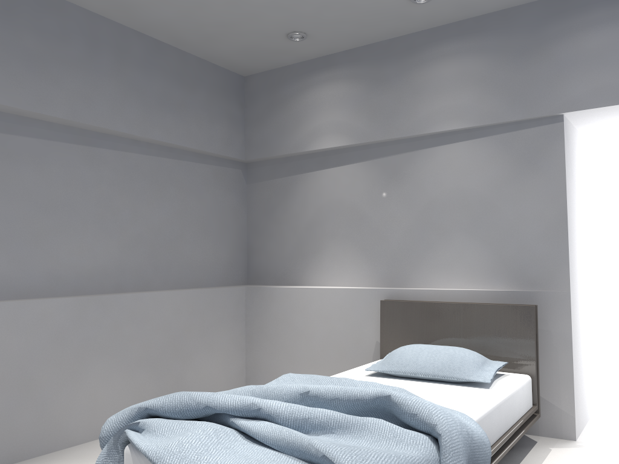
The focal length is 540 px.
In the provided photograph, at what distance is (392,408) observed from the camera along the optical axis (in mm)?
2031

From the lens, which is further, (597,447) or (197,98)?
(197,98)

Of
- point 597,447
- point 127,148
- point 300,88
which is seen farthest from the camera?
point 300,88

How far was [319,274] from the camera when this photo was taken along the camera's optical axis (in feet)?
14.3

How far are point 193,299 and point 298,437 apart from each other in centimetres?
240

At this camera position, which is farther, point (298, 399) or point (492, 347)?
point (492, 347)

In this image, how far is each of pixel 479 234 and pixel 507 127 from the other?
72 cm

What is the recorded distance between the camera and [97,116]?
3.50 meters

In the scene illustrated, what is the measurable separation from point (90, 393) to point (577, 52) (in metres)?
3.68

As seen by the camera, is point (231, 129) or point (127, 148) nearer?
point (127, 148)

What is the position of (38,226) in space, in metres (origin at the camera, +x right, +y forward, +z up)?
(-1.66, 3.28, 0.03)

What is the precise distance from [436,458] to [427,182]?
2362 millimetres

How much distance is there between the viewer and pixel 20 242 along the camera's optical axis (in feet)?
10.5

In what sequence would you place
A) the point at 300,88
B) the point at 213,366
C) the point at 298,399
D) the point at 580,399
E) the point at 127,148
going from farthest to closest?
the point at 300,88, the point at 213,366, the point at 127,148, the point at 580,399, the point at 298,399

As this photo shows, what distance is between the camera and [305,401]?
223cm

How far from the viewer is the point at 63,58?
131 inches

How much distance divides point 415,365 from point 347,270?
1.29 metres

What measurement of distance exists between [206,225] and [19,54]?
1.84 metres

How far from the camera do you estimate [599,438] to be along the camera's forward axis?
328 centimetres

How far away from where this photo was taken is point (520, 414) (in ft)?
9.49

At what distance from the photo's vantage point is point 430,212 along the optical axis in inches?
151

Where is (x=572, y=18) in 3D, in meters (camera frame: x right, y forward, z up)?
(1.62, 3.31, 1.32)

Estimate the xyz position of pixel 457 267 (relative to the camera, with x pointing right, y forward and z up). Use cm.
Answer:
(102, 370, -25)
